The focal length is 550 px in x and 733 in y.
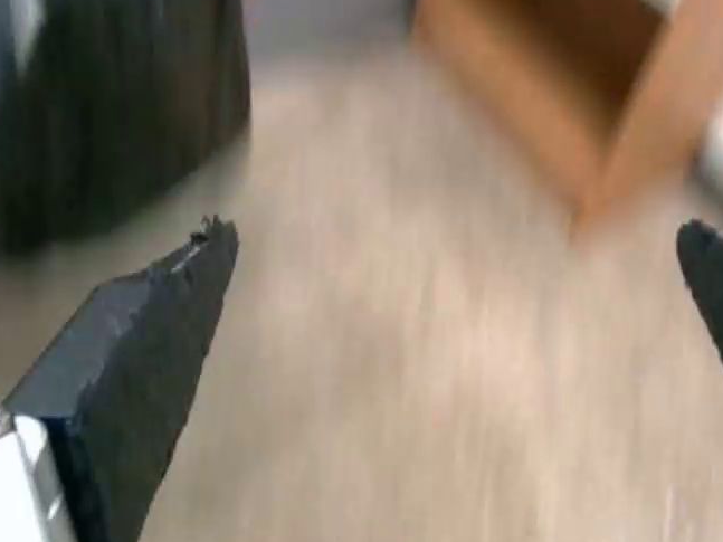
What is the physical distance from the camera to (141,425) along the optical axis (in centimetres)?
8.9

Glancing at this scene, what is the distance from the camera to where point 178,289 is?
0.102m

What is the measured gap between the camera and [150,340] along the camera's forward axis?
0.300 ft

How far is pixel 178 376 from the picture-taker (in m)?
0.102

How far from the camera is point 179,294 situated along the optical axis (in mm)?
102
